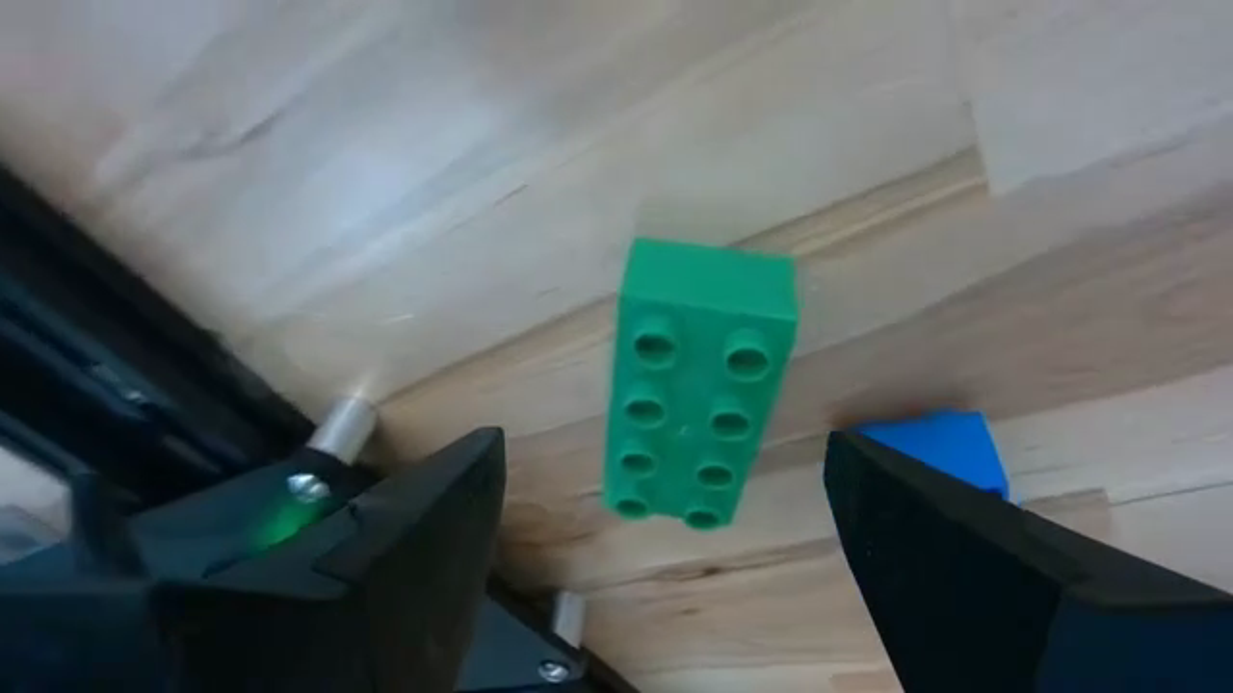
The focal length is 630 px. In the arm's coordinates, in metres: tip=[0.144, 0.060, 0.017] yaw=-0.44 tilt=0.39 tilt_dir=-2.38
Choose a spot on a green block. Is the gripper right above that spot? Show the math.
Green block: pixel (704, 382)
Spot straight below the gripper: (684, 401)
Gap right in the image ~ 0.003 m
Gap up in the image ~ 0.005 m
Image right, in the arm's axes = (cos(yaw), sin(yaw)) = (cos(-0.44), sin(-0.44)) = (0.905, -0.426)
Image up, in the arm's axes = (-sin(yaw), cos(yaw)) = (0.426, 0.905)
Move = gap right * image right + gap up * image up = 0.003 * (0.905, -0.426) + 0.005 * (0.426, 0.905) = (0.005, 0.003) m
Goal = tip + move = (0.144, 0.060) + (0.005, 0.003) = (0.149, 0.063) m
Distance to move = sqrt(0.005**2 + 0.003**2) = 0.006 m
Lined up (within 0.02 m)? 0.006 < 0.02, so yes
